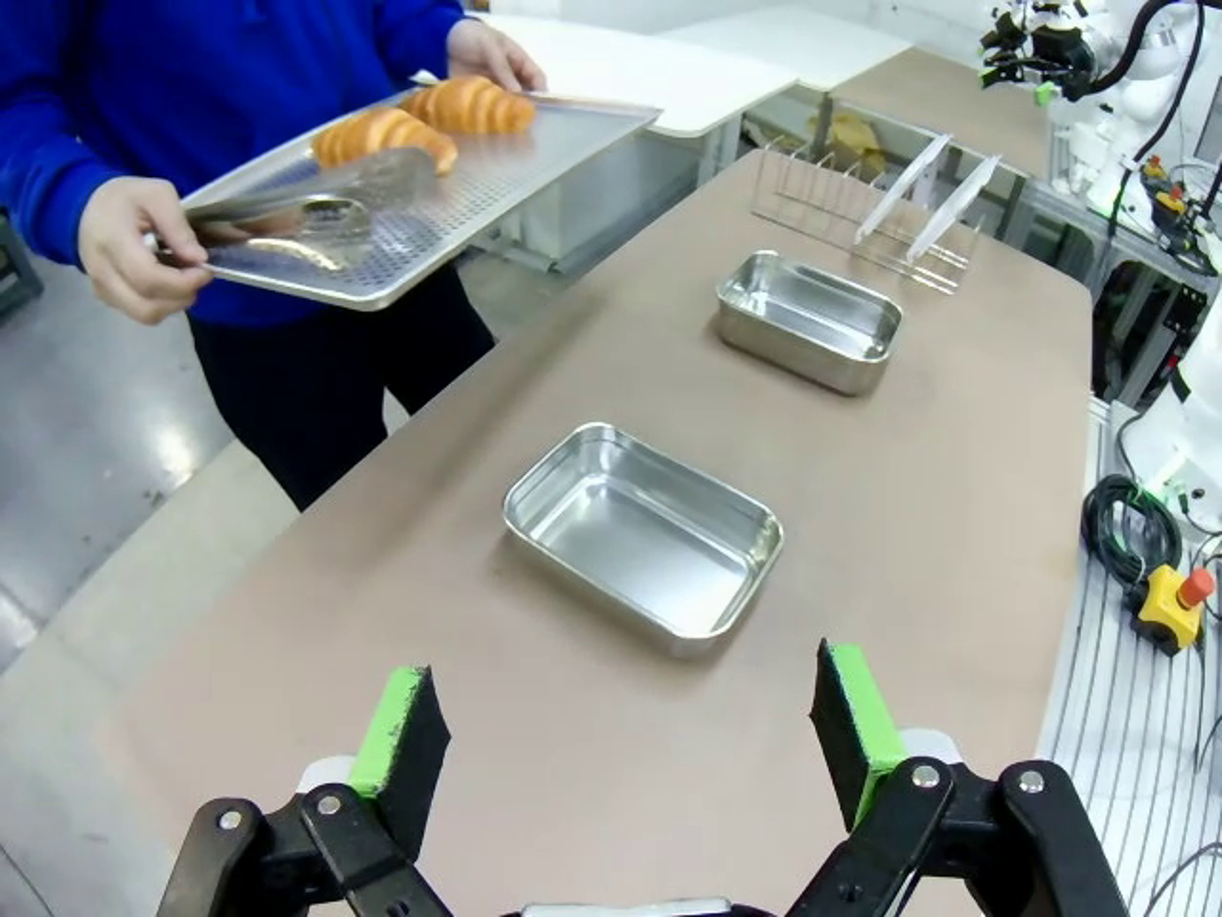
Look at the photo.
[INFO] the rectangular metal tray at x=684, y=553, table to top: 3.7 centimeters
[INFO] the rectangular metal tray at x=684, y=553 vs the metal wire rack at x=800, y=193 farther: the metal wire rack
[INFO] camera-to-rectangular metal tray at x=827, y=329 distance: 73.5 centimeters
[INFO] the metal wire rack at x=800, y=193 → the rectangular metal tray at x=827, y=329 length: 34.2 centimeters
